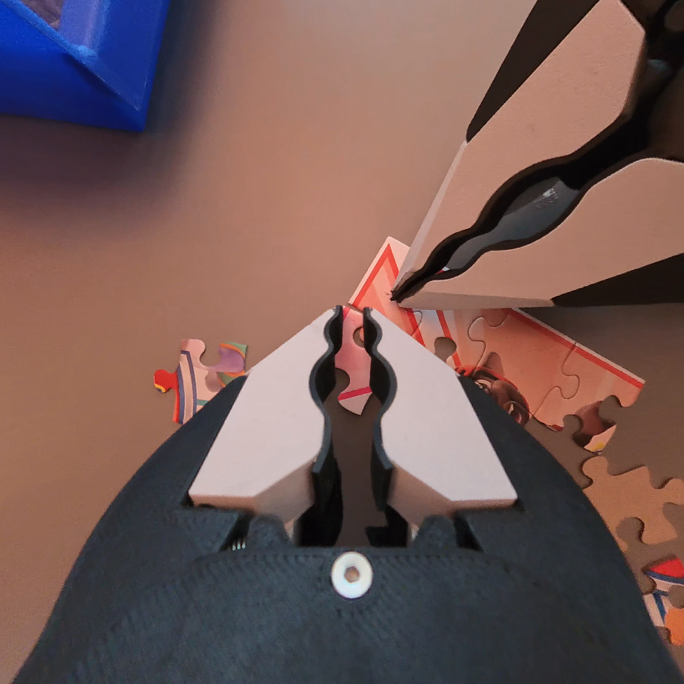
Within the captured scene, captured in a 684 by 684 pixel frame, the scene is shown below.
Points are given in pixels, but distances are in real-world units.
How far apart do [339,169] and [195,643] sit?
17.2 centimetres

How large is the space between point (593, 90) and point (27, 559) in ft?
0.924

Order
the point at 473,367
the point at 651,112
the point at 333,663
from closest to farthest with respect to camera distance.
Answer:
1. the point at 333,663
2. the point at 651,112
3. the point at 473,367

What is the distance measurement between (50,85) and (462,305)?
190 millimetres

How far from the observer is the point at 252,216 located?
0.536ft

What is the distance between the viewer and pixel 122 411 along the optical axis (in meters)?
0.163

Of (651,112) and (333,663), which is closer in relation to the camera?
(333,663)

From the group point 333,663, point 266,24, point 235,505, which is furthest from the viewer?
point 266,24

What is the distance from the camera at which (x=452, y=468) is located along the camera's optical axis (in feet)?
0.222

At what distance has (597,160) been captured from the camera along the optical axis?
0.307 ft

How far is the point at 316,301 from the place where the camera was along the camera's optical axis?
158 millimetres

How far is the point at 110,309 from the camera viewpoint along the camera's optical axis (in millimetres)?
167

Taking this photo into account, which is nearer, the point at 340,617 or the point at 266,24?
the point at 340,617

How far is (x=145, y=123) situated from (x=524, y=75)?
0.169 metres

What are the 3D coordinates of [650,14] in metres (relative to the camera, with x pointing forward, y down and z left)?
(0.069, -0.071, -0.067)

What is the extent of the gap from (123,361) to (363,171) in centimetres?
14.9

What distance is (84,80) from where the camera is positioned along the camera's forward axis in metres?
0.132

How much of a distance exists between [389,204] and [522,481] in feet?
0.437

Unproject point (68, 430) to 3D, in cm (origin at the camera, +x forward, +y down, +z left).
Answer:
(16.5, 4.3, 13.2)

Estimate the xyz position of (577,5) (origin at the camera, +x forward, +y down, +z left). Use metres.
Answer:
(0.077, -0.080, -0.056)

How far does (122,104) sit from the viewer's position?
0.147 meters

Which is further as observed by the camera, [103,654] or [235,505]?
[235,505]

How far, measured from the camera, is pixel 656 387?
0.140 meters
